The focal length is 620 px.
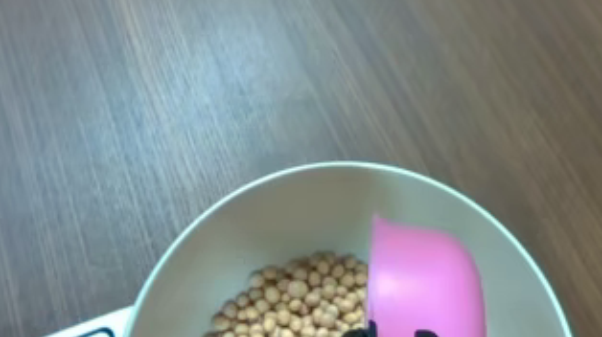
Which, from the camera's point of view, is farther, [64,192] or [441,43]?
[441,43]

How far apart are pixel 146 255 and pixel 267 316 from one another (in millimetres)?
90

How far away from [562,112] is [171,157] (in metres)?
0.261

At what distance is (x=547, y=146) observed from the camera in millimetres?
398

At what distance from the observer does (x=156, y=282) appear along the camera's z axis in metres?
0.229

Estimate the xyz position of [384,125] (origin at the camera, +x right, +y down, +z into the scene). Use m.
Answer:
(0.054, -0.027, 0.391)

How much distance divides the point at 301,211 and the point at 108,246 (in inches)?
4.75

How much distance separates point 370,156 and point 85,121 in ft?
0.539

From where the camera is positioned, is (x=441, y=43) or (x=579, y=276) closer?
(x=579, y=276)

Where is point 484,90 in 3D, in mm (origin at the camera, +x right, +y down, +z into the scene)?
(126, -53, 413)

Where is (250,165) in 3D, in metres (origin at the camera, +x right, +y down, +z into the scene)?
(-0.028, -0.002, 0.368)

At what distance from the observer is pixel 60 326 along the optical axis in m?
0.319

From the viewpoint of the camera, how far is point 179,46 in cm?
39.9

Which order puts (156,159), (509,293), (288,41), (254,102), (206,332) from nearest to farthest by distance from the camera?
(509,293), (206,332), (156,159), (254,102), (288,41)

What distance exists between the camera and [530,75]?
16.69 inches

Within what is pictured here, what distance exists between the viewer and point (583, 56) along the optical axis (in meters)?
0.439

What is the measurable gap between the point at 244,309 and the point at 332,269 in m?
0.043

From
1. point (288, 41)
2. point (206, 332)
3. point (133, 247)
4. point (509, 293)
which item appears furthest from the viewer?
point (288, 41)

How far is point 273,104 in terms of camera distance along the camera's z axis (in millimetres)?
388

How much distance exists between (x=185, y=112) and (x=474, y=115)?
0.604ft

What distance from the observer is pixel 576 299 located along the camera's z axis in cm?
35.1

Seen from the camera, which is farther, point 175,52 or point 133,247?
point 175,52

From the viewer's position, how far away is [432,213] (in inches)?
10.42
